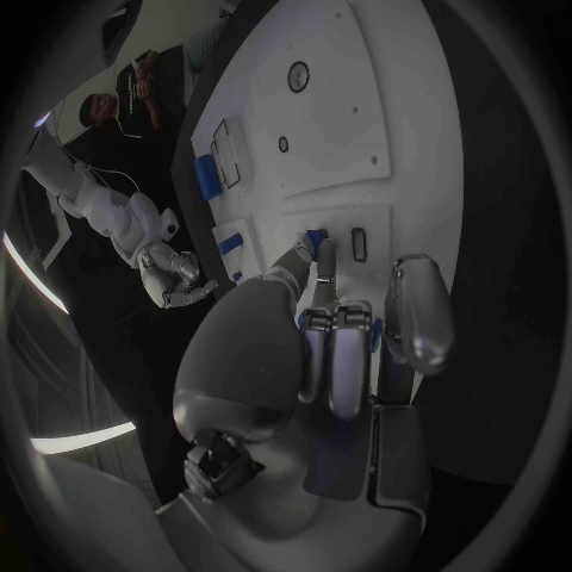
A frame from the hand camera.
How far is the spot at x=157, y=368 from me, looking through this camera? 59.7 cm
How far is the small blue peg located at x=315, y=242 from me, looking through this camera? 13.8 cm
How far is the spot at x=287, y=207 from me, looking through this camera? 17.2 cm
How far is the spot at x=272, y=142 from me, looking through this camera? 13.6 cm
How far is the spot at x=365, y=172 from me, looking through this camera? 9.5 cm
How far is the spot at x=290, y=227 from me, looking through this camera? 17.1 cm
